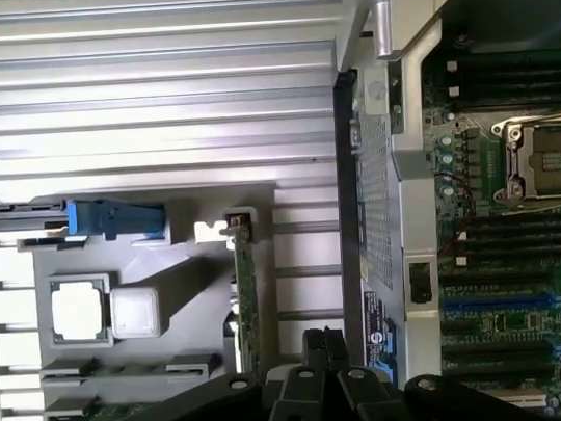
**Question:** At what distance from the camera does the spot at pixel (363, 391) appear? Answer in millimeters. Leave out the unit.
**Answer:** 100

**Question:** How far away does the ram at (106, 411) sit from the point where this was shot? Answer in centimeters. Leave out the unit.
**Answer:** 35.6

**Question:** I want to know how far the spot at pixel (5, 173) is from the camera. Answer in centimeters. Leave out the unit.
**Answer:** 37.9

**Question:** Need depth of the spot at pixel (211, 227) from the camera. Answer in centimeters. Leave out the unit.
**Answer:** 24.2

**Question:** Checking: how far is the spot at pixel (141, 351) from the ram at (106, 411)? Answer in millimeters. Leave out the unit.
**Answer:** 60

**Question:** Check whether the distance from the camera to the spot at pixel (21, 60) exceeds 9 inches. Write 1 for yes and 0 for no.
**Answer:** 1

